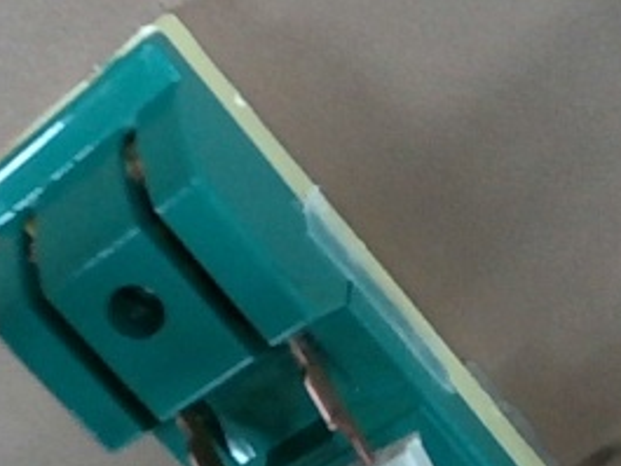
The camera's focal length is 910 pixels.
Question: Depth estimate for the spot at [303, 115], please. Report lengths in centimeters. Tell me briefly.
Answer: 16 cm, roughly.

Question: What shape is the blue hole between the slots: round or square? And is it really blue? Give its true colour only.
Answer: Black

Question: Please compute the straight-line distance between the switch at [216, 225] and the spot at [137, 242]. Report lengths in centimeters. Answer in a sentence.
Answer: I get 1 cm.

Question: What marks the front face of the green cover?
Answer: It has two long dark slots with a round dark hole between them.

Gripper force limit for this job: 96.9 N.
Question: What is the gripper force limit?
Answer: 96.9 N

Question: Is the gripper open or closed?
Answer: No gripper can be clearly seen in this photo, so it's not possible to tell.

